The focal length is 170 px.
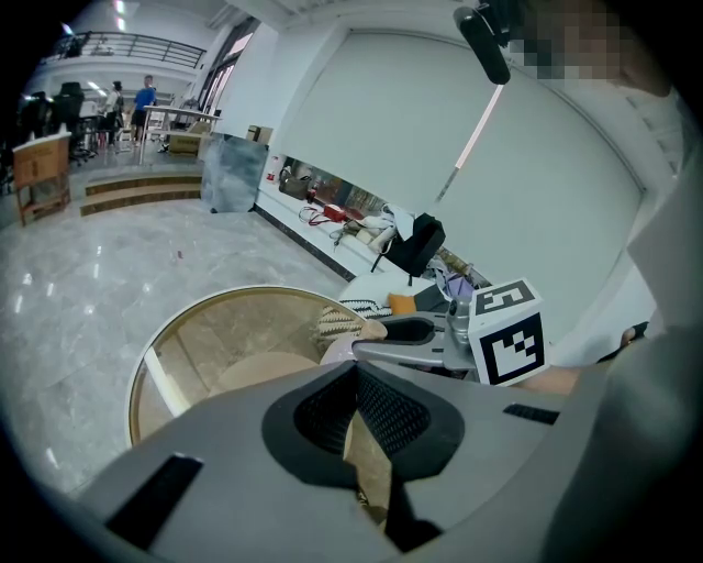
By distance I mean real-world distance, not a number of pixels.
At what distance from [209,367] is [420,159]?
1714 mm

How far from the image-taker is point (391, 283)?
3.524ft

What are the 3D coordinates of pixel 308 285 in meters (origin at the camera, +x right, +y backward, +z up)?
(-0.338, -1.200, -0.039)

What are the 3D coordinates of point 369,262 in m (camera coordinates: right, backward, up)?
(0.128, -1.324, 0.144)

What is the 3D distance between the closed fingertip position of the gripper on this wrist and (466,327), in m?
0.113

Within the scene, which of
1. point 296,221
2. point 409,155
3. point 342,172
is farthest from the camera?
point 296,221

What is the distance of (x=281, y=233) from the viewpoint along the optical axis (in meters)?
1.639

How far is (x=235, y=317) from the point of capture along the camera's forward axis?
0.362 m

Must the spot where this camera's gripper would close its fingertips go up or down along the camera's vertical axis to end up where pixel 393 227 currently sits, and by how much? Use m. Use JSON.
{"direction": "up", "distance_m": 0.431}

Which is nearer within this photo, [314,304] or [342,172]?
[314,304]

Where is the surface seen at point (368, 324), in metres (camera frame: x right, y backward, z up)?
(0.018, -0.202, -0.056)

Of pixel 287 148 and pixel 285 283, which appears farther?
pixel 287 148

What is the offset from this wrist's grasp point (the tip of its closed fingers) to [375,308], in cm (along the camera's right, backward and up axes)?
(11.6, -84.2, -11.2)

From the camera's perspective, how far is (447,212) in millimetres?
1170

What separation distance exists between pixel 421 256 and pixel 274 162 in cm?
181.6

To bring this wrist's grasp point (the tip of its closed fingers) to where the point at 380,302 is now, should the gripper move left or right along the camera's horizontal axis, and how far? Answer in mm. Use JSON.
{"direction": "right", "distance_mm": 154}

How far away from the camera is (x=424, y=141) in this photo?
1039mm

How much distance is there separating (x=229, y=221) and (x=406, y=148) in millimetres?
1749

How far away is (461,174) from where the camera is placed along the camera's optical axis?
3.358 ft

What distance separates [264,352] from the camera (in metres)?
0.487

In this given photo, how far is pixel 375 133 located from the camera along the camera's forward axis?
1.157m

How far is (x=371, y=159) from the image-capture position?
125.6 centimetres

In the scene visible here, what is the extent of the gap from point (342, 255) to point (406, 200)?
72.2 centimetres

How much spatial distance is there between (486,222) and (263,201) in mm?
2209

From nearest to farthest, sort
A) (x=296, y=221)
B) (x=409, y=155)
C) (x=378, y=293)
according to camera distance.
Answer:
(x=378, y=293), (x=409, y=155), (x=296, y=221)

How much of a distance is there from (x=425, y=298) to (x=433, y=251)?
1.038 feet

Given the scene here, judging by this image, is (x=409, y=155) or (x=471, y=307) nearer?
(x=471, y=307)
